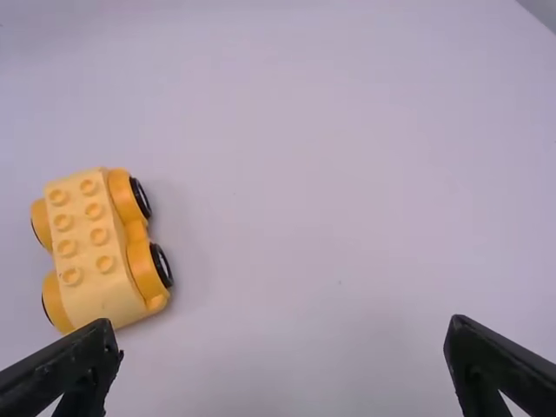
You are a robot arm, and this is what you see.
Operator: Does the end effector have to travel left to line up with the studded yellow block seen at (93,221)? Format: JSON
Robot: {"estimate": true}
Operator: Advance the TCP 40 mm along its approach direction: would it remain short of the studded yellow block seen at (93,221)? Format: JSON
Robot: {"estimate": true}
